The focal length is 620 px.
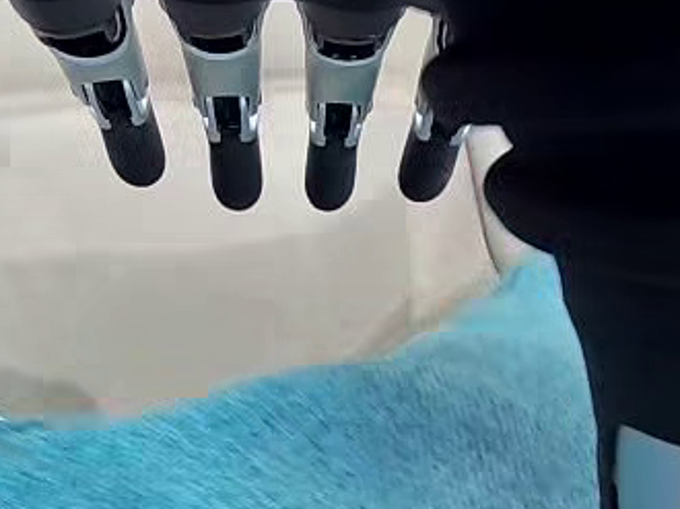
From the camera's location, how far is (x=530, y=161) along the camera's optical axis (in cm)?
6.1

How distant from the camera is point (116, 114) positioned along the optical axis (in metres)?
0.153

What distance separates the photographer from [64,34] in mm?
116

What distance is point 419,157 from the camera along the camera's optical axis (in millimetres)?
160

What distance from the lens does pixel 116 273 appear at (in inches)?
10.00

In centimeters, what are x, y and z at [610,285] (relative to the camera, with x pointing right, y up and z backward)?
(2.6, -0.3, -5.9)

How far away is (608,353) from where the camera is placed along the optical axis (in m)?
0.063

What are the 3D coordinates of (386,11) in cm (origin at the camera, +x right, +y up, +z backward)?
(0.8, 4.0, -10.5)

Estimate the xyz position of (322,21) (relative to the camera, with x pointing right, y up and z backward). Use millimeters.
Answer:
(-3, 44, -119)

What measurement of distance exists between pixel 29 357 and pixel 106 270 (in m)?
0.044

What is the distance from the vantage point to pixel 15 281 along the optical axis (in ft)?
0.744

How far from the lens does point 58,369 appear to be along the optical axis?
0.759ft

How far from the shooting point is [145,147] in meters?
0.166

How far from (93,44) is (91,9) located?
2.2 cm
